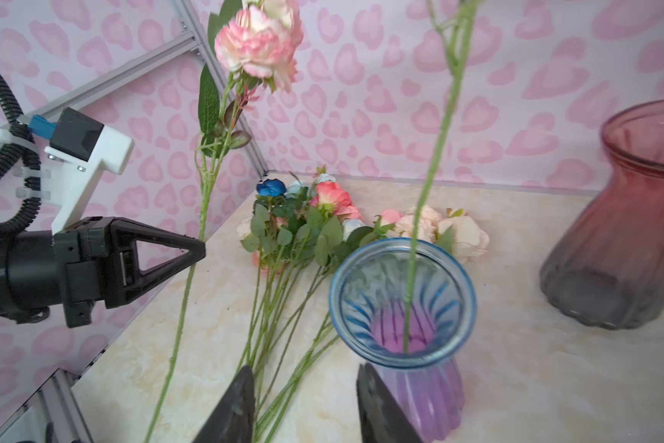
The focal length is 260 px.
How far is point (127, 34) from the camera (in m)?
0.582
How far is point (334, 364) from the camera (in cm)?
38.6
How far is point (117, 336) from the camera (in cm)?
65.2
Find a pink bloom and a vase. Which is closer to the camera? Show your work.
Pink bloom: pixel (256, 43), depth ≈ 21.1 cm
Vase: pixel (435, 399), depth ≈ 23.3 cm
Compare the depths: 21.1 < 23.3
Closer: pink bloom
